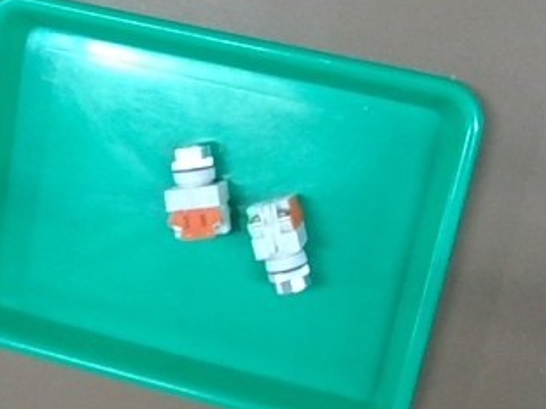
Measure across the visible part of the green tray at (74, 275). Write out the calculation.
Real size ≈ 25.2 cm
Edges: (155, 387), (242, 37)
Size in pixels = sqrt((242 - 155)^2 + (387 - 37)^2) = 361 px
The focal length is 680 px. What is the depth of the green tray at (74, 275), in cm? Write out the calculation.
Distance from the camera = focal length * real size / size in pixels = 680 * 25.2 / 361 = 47.5 cm
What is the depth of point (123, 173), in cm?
48.5
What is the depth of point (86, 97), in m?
0.479
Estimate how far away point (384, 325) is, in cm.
47.8
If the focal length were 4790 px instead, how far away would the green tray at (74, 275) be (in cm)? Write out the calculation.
Distance from the camera = focal length * real size / size in pixels = 4790 * 25.2 / 361 = 334.4 cm
